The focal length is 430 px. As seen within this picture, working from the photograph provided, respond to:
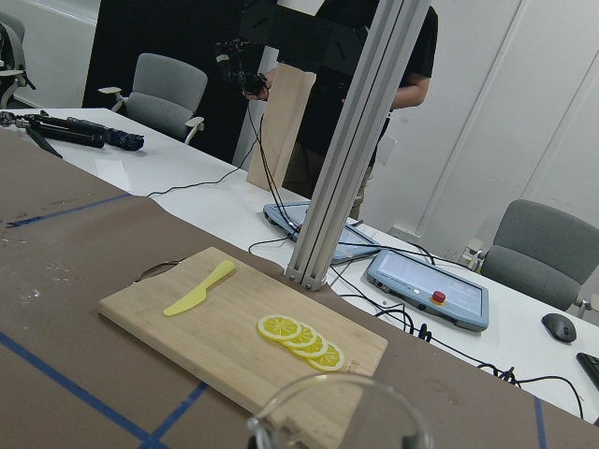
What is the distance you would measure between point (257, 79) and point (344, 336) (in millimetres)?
1149

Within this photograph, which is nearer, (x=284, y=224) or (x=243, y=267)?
(x=243, y=267)

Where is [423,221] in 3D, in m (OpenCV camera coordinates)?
(0.730, -0.011, 2.572)

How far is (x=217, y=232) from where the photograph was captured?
1.06 meters

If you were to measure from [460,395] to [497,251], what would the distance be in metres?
1.59

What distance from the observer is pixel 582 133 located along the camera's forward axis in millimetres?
2158

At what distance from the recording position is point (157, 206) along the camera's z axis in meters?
0.84

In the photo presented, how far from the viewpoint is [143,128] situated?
5.353 feet

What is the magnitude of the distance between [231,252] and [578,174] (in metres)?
2.15

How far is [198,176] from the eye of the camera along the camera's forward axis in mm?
1361

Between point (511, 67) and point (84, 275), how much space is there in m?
2.27

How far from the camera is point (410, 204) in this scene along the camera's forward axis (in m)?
2.58

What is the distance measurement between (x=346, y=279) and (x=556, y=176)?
177.0 cm

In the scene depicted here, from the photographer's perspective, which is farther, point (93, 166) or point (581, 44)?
point (581, 44)

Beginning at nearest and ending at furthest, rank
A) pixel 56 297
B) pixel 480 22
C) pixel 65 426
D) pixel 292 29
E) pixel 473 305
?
pixel 65 426 → pixel 56 297 → pixel 473 305 → pixel 292 29 → pixel 480 22

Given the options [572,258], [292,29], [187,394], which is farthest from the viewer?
[572,258]

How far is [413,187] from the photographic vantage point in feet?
8.35

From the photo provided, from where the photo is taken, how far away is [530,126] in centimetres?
223.4

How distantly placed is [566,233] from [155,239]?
1.86 metres

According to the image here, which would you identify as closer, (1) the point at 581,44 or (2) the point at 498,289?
(2) the point at 498,289

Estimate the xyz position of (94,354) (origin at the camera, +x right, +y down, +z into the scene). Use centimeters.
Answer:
(-22.9, 14.6, 47.9)

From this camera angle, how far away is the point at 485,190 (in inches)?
94.71

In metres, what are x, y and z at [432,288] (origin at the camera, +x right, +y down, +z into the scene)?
(0.326, 0.161, 1.065)
